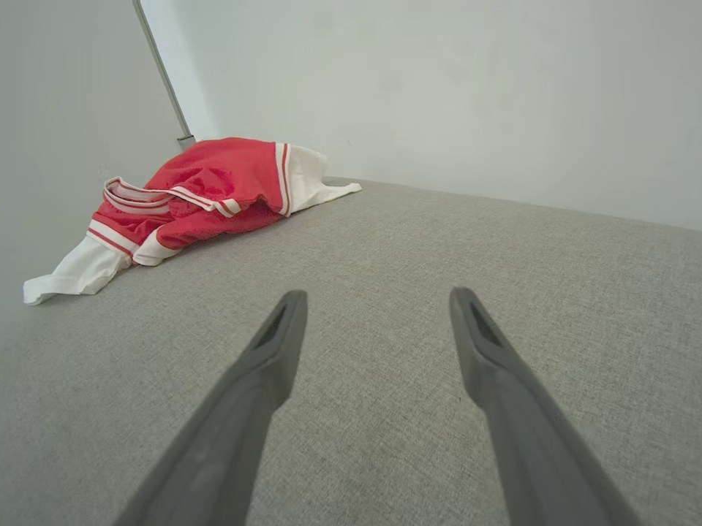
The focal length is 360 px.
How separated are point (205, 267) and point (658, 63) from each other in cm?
52.6

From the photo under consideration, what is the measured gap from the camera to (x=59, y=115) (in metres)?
0.877

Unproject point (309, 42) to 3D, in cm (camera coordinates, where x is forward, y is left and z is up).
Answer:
(71.3, 7.6, 41.7)

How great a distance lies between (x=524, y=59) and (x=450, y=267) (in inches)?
14.62

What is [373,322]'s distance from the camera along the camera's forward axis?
22.7 cm

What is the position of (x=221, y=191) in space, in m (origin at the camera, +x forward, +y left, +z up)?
(0.393, 0.133, 0.073)

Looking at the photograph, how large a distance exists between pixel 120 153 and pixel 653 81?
1102 mm

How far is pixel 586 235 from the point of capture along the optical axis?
0.904 ft

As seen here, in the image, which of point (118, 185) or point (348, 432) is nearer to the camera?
point (348, 432)

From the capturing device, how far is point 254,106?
919 millimetres

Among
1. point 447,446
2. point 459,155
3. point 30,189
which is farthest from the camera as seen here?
point 30,189

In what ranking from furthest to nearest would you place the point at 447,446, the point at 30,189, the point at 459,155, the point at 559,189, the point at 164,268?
1. the point at 30,189
2. the point at 459,155
3. the point at 559,189
4. the point at 164,268
5. the point at 447,446

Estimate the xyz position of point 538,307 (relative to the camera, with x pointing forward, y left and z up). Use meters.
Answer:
(0.206, -0.115, -0.027)

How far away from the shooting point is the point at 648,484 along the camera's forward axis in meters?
0.113

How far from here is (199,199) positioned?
15.16 inches

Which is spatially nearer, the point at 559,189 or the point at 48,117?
the point at 559,189

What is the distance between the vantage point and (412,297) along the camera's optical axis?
0.239 meters

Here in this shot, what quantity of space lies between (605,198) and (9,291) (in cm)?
120.7

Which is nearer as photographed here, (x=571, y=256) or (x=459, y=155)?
(x=571, y=256)

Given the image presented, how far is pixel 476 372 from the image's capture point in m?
0.082

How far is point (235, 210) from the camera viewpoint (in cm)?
37.1

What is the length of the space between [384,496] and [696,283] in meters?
0.229

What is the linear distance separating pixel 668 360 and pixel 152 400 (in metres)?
0.291
